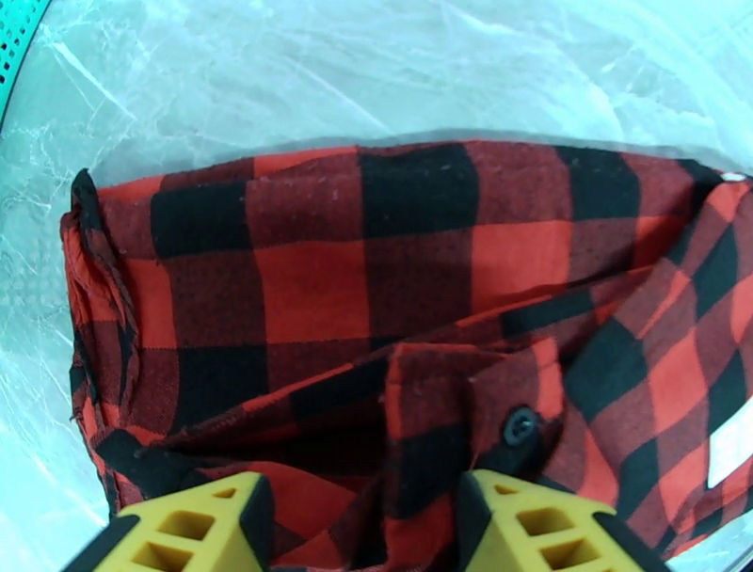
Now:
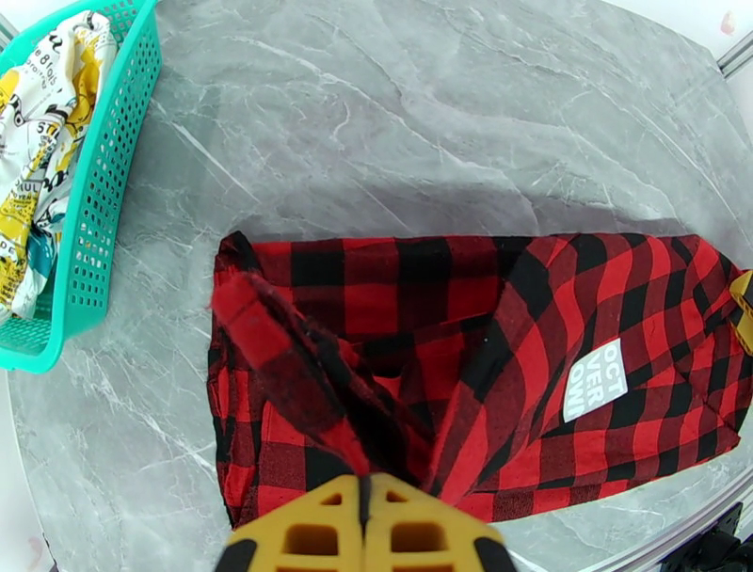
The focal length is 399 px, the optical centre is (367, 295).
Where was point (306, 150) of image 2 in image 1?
[211, 27]
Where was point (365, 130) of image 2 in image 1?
out of view
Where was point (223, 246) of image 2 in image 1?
[73, 199]
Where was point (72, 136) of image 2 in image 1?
out of view
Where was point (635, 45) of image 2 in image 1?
out of view
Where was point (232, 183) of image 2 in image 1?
[102, 100]
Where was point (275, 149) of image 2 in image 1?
[166, 36]
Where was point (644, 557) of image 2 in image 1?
out of view
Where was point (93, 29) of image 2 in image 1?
out of view
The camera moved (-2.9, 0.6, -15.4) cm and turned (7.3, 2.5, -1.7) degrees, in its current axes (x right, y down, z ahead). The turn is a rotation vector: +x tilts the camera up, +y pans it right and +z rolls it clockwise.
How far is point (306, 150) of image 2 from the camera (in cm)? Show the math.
In image 1: (211, 27)
Lens distortion: too large to triangulate
Depth ≈ 31.4 cm
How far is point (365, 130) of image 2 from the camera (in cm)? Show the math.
In image 1: out of view, so can't triangulate
Depth ≈ 31.8 cm
